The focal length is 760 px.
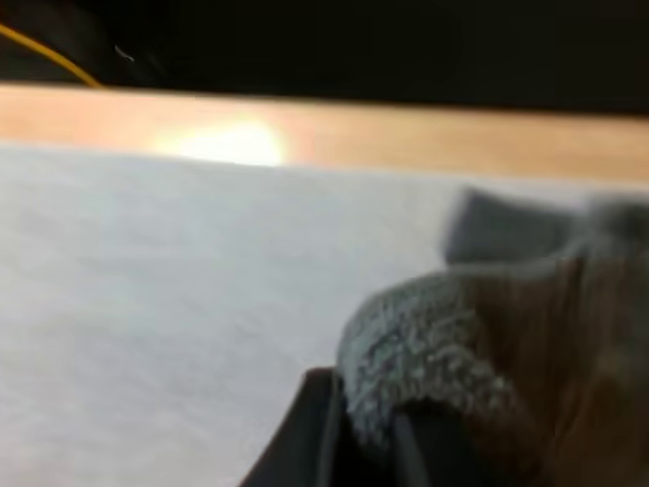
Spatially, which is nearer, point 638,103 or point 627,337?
point 627,337

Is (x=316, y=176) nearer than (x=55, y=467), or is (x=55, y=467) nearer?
(x=55, y=467)

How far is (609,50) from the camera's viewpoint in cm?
57.4

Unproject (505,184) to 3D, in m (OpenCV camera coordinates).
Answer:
(0.119, -0.039, 0.502)

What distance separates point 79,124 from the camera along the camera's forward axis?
1.924 ft

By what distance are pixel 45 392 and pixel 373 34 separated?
1.235 feet

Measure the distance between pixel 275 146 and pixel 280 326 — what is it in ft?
0.466

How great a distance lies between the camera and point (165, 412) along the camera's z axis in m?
0.461

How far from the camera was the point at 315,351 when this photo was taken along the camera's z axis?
1.528 ft

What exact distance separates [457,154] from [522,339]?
150 mm

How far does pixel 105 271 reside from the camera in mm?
517

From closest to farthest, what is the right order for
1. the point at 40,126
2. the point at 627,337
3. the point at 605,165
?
the point at 627,337, the point at 605,165, the point at 40,126

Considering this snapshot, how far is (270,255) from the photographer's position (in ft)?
1.653

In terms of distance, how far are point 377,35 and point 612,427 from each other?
367 mm

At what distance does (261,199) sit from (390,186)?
0.293 feet

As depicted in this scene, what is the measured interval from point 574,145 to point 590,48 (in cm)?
11.0

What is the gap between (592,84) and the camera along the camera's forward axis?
564 mm

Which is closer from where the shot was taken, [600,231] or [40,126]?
[600,231]

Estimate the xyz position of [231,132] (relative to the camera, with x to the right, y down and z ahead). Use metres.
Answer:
(-0.068, -0.082, 0.562)

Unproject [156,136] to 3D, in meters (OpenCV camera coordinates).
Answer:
(-0.125, -0.080, 0.571)

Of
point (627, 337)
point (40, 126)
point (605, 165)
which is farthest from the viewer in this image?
point (40, 126)

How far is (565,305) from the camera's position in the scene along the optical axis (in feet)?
1.424

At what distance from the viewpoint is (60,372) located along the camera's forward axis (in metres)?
0.485
